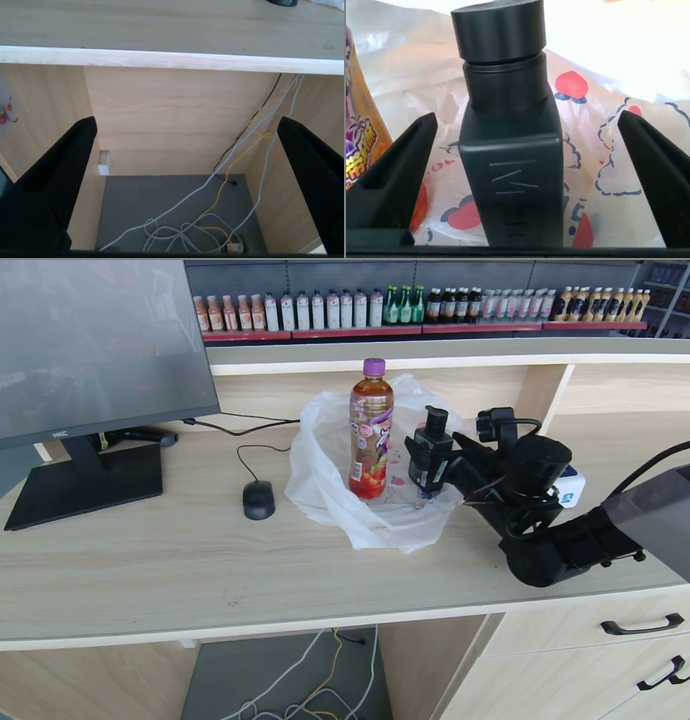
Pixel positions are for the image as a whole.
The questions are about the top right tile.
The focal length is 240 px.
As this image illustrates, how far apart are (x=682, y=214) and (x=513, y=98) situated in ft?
0.222

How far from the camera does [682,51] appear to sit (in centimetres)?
29.5

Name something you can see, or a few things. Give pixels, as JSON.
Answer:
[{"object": "bag", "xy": [621, 86]}]

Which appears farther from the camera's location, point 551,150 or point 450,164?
point 450,164

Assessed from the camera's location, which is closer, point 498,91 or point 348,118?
point 498,91

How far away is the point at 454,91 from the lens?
0.910 ft

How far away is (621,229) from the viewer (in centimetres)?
14.9

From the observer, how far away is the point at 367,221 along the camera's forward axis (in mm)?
60

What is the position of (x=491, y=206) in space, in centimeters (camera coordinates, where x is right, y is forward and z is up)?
(-1.1, 9.3, -3.1)

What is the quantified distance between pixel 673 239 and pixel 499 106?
7.6 cm

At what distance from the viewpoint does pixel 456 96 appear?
27.7cm

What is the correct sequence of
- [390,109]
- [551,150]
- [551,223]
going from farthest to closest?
[390,109], [551,223], [551,150]

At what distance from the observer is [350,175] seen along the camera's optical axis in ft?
0.395

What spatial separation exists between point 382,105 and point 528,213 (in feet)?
0.777

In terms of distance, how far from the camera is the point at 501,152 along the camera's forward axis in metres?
0.077

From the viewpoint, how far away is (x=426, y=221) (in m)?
0.168

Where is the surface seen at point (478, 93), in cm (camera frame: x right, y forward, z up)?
(-1.5, 8.5, 1.3)

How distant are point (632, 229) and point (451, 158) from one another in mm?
154
